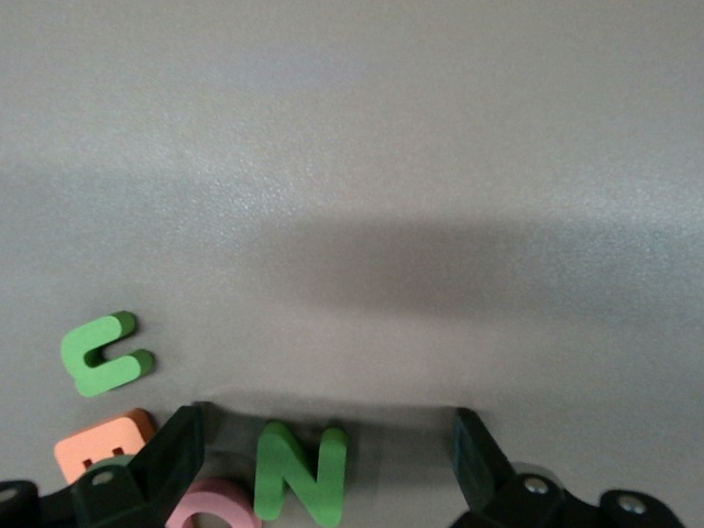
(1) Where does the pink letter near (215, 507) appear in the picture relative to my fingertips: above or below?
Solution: Below
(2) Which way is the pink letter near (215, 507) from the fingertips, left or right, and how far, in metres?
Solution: Left 0.037m
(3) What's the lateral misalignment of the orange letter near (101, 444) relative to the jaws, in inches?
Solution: Left 3.0in
